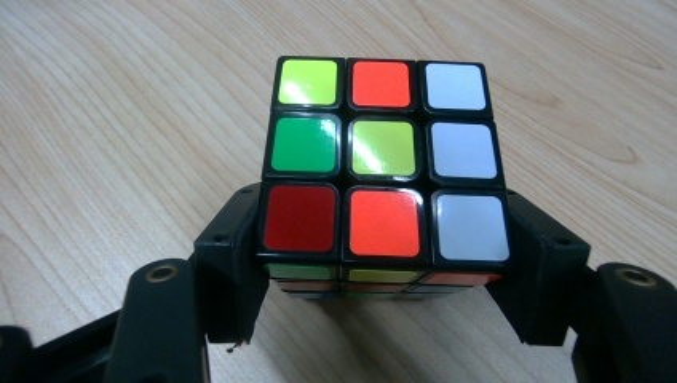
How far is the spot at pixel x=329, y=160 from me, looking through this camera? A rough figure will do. 3 in
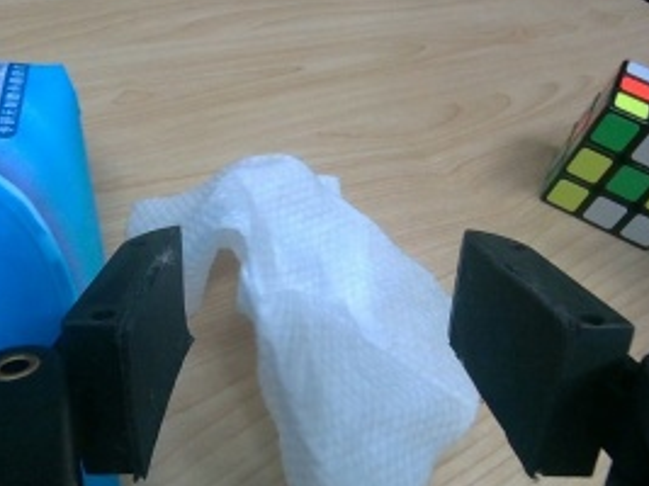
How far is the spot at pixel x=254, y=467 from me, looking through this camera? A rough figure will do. 6 in
